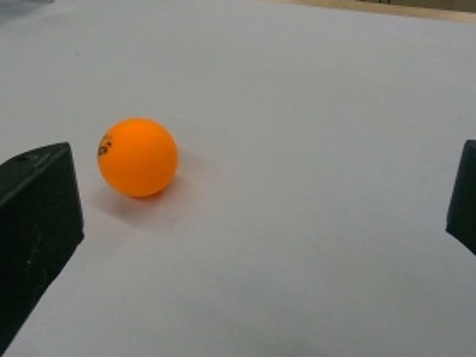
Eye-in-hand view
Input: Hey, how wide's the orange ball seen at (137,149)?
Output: ~36 mm.
